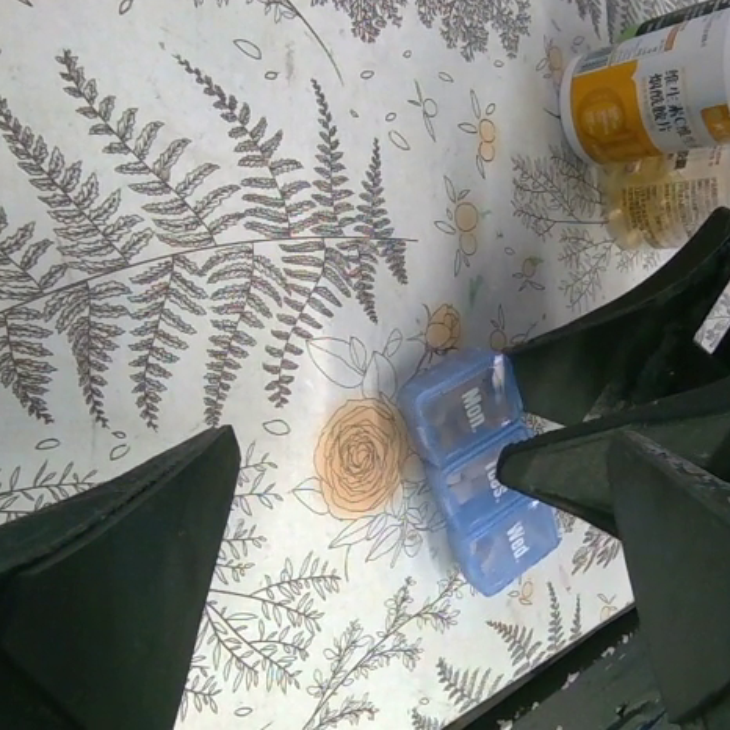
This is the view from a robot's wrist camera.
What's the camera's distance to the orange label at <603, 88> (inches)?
10.9 inches or so.
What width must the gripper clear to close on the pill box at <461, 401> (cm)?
That'd be about 4.2 centimetres.
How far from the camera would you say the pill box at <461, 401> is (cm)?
I'd say 22.8 centimetres.
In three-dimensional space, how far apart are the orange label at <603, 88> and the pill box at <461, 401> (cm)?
About 14.9 centimetres apart.
